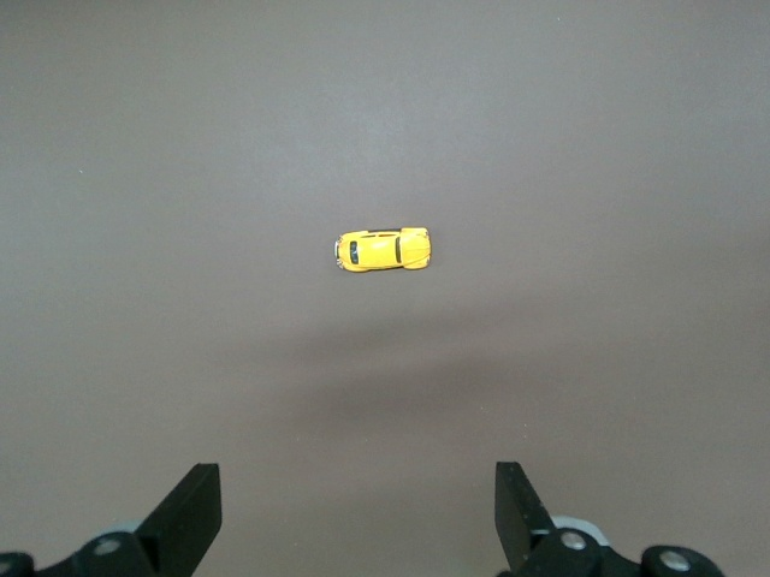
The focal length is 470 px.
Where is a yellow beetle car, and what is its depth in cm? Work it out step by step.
Location: (380, 249)
Edges: (334, 250), (429, 248)
Apparent span = √((429 − 334)² + (250 − 248)²) = 95 px
Actual span ≈ 10.8 cm
Depth = focal length × actual span / apparent span = 470 × 10.8 / 95 = 53.4 cm
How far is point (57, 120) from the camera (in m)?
0.528
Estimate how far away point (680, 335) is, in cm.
57.2
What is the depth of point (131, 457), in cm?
59.5
